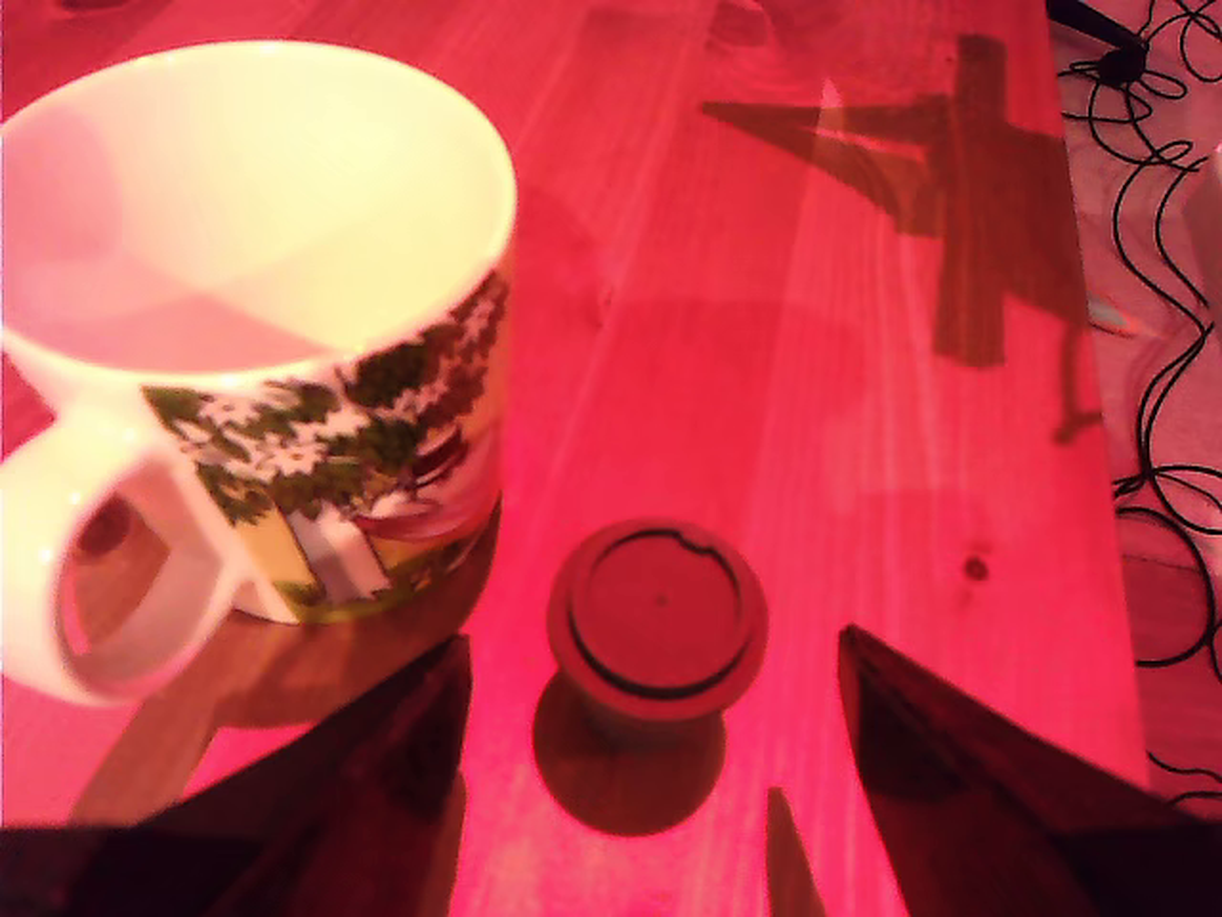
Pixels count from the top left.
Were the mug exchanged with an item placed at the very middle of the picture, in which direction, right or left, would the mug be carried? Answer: Right
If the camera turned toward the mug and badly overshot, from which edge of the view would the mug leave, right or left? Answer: Right
